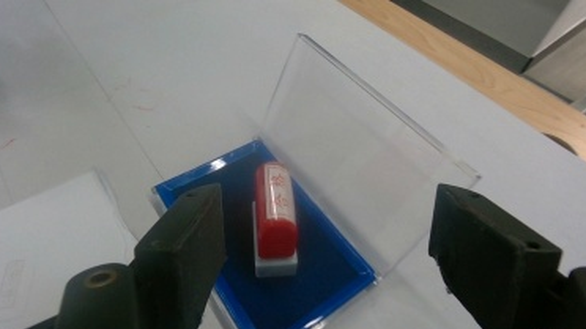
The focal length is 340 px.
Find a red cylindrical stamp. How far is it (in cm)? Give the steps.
Location: (276, 202)
Edge pixels: (273, 162), (278, 256)
Size in pixels = √((278 − 273)² + (256 − 162)²) = 94 px
Actual size ≈ 5.0 cm
Distance from the camera = focal length × actual size / size in pixels = 340 × 5.0 / 94 = 18.1 cm
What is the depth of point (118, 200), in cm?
23.9
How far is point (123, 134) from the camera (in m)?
0.275
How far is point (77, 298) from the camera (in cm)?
6.0
